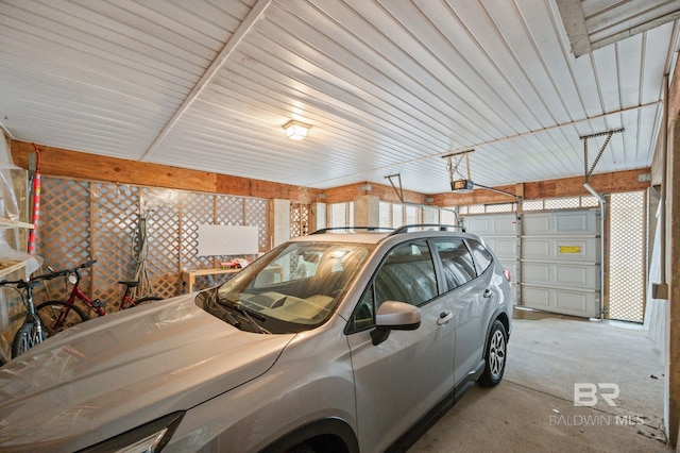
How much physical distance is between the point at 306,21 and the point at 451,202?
674cm

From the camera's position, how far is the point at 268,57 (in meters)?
1.89

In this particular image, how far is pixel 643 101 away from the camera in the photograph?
8.14 ft

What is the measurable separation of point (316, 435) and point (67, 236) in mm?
4904

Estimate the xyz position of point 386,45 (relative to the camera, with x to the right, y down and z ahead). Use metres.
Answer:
(0.30, -1.17, 1.76)

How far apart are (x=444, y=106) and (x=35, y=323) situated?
175 inches

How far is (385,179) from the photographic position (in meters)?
5.86

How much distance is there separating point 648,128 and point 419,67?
3.12 m

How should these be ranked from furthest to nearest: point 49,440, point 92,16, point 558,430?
point 558,430 → point 92,16 → point 49,440

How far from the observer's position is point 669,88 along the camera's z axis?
204 cm

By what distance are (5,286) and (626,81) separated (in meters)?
5.61

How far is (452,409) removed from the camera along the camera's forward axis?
2.16 meters

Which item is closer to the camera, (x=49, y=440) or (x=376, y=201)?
(x=49, y=440)

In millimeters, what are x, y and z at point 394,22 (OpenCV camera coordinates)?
(319, -1187, 1585)

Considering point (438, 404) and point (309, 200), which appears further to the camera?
point (309, 200)

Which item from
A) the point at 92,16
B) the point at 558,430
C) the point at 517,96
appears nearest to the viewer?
the point at 92,16

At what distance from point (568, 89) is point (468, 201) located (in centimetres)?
502

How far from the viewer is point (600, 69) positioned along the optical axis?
6.68 ft

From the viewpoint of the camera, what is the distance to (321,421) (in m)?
1.05

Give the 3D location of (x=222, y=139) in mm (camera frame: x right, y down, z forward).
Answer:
(-1508, -1112, 3488)

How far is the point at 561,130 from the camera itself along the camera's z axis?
3.17 meters

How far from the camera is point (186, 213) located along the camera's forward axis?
16.6 ft

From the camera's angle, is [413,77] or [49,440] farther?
[413,77]
